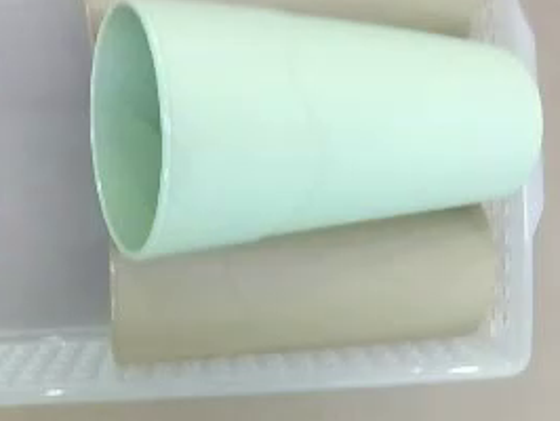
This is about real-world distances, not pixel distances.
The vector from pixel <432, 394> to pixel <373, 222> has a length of 12.8 cm.
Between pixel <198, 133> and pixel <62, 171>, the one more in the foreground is pixel <198, 133>.
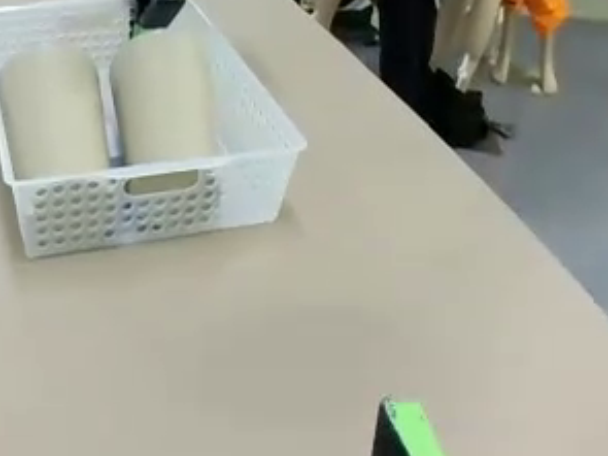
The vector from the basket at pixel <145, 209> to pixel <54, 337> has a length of 11.0 cm.
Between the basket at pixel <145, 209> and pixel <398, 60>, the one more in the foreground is the basket at pixel <145, 209>.
